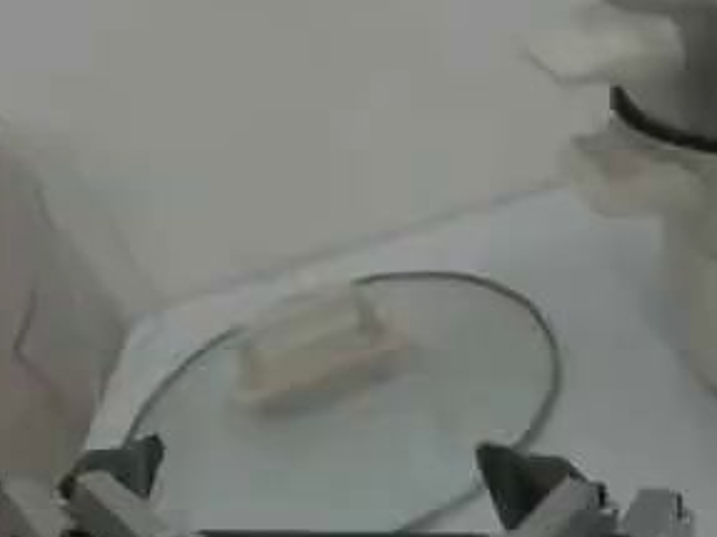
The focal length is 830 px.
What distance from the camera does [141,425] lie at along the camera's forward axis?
22.69 inches

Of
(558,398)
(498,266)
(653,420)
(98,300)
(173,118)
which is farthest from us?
(98,300)

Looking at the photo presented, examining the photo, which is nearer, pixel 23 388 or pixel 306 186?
pixel 306 186

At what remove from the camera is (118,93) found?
658 millimetres

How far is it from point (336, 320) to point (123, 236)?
28.6 centimetres

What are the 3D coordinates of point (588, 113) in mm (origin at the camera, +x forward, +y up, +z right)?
(679, 125, 183)

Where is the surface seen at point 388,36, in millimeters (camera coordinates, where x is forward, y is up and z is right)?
(647, 182, 22)

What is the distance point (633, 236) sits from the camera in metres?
0.59

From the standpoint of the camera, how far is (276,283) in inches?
27.90

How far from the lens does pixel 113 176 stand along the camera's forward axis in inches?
27.12

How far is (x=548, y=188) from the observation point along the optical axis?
69.7 cm

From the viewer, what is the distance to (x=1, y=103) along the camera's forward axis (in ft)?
2.15

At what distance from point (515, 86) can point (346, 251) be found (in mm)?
196

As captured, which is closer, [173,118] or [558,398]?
[558,398]

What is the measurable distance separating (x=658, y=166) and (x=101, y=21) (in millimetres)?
460

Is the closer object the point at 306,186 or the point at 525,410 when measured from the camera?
the point at 525,410

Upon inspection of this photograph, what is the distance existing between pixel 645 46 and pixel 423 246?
37.5 cm

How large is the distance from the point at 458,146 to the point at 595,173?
1.059ft

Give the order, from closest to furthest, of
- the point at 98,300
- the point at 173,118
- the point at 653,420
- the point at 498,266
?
the point at 653,420, the point at 498,266, the point at 173,118, the point at 98,300

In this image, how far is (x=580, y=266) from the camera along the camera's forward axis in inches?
22.75

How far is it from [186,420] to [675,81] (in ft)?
1.25

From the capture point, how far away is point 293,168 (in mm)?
692

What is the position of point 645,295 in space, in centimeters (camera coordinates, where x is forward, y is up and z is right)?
(52.4, -1.7, 17.5)
